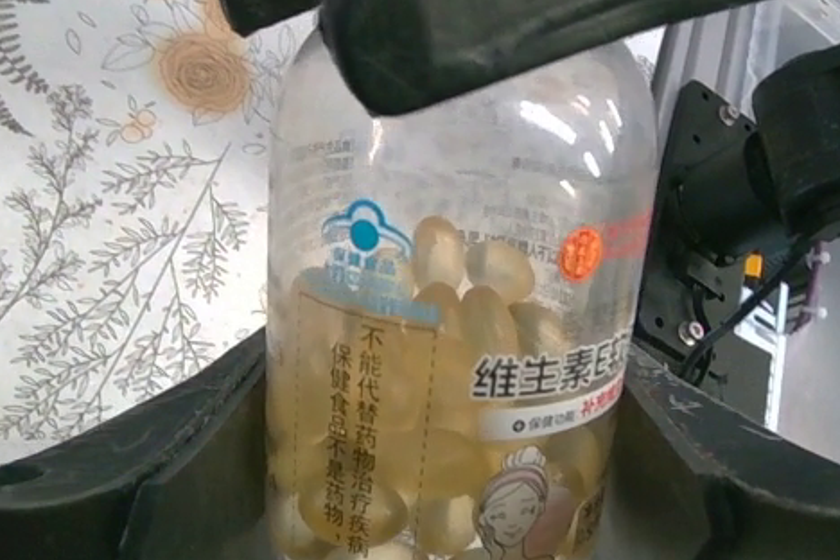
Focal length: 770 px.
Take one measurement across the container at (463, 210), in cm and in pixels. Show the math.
Physical size ≈ 4.6 cm
Edge pixels: (267, 330), (628, 343)
Size in pixels = √((628 − 267)² + (343 − 330)²) = 361 px
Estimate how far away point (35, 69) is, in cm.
32.9
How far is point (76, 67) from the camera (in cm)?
33.9
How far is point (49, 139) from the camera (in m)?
0.322
